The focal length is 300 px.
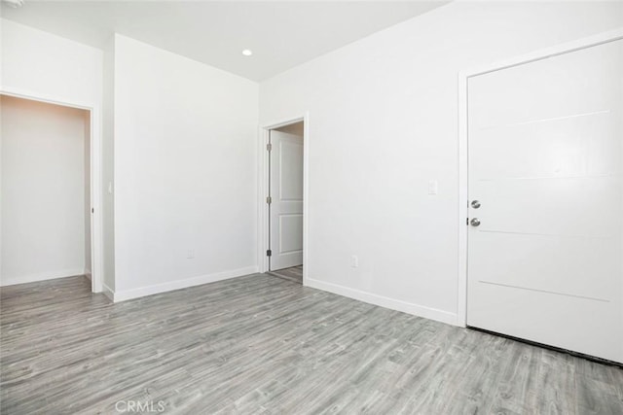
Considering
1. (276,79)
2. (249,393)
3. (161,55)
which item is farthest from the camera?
(276,79)

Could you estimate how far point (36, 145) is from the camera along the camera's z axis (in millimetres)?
3902

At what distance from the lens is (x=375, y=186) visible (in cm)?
308

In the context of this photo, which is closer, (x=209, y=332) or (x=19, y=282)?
(x=209, y=332)

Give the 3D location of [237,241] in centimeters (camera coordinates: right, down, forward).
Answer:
(-105, 48, 419)

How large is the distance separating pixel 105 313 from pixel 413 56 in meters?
3.77

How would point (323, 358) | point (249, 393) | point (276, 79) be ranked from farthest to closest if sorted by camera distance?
point (276, 79), point (323, 358), point (249, 393)

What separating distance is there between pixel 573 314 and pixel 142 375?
2.87 metres

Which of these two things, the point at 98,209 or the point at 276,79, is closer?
the point at 98,209

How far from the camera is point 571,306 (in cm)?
206

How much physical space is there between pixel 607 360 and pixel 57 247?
5831 mm

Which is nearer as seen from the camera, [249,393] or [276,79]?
[249,393]

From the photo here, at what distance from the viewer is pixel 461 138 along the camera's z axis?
2.49m

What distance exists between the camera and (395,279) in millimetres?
2922

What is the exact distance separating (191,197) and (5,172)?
232 centimetres

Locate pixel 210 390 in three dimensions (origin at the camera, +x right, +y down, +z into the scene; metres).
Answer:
(-0.57, 1.03, 1.67)

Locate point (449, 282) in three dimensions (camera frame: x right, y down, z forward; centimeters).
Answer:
(120, 65, 258)

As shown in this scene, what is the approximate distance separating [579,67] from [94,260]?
4814 mm

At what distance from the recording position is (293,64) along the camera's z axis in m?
3.75

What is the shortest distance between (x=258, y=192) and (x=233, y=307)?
73.9 inches

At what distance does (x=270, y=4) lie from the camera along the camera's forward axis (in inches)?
101

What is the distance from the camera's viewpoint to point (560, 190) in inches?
82.7

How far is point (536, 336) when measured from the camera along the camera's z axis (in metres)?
2.18
